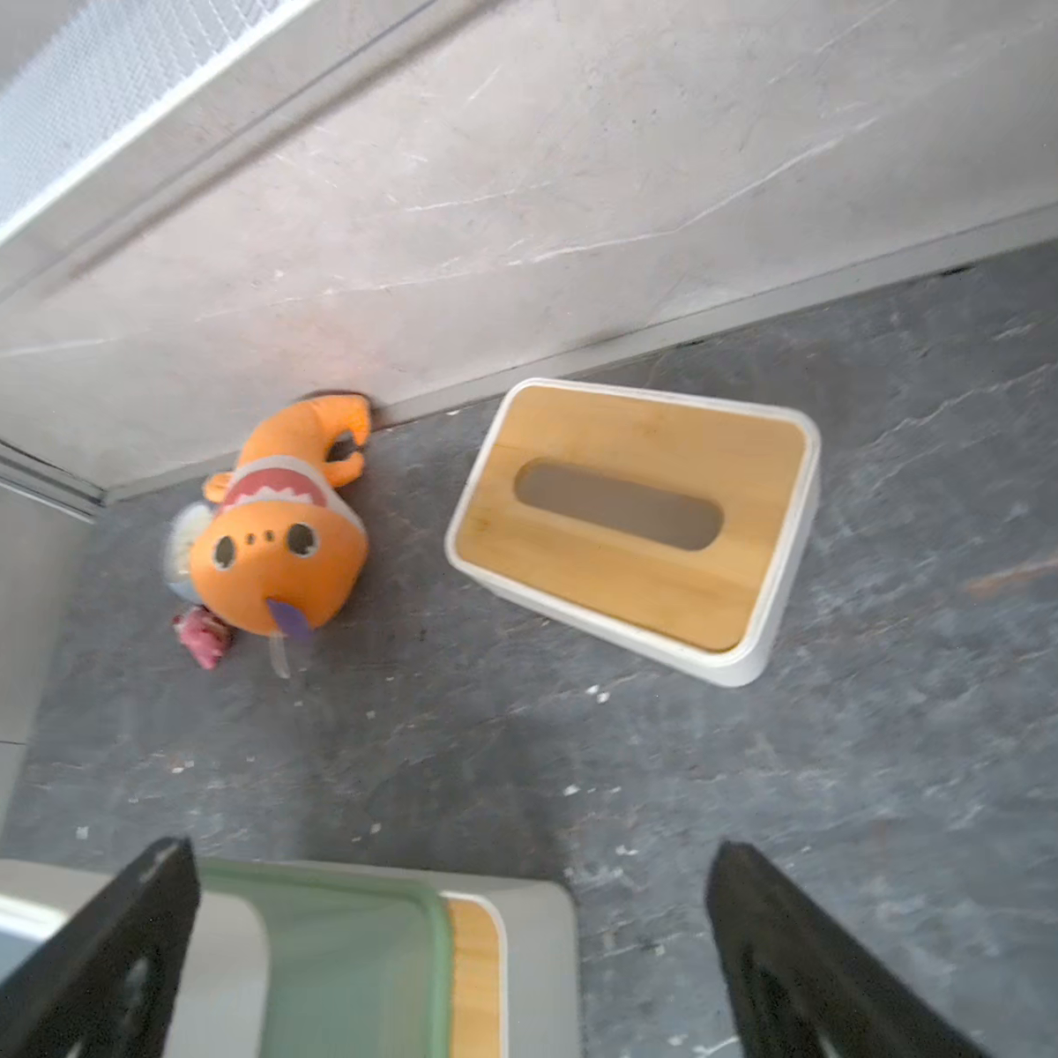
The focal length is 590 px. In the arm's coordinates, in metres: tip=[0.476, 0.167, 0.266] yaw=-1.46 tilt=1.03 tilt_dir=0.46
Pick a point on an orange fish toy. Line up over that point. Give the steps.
Orange fish toy: pixel (282, 545)
Where the gripper would land: (709, 863)
Gap right in the image ≈ -0.232 m
Gap up in the image ≈ 0.176 m
Image right, in the arm's axes = (cos(yaw), sin(yaw)) = (cos(-1.46), sin(-1.46)) = (0.111, -0.994)
Image up, in the arm's axes = (-sin(yaw), cos(yaw)) = (0.994, 0.111)
Move = gap right × image right + gap up × image up = -0.232 × (0.111, -0.994) + 0.176 × (0.994, 0.111) = (0.149, 0.250) m
New position = tip + move = (0.476, 0.167) + (0.149, 0.250) = (0.625, 0.417) m
Length of the move = √(0.149² + 0.250²) = 0.291 m
Lined up to begin with (within 0.02 m)? 0.291 ≥ 0.02, so no
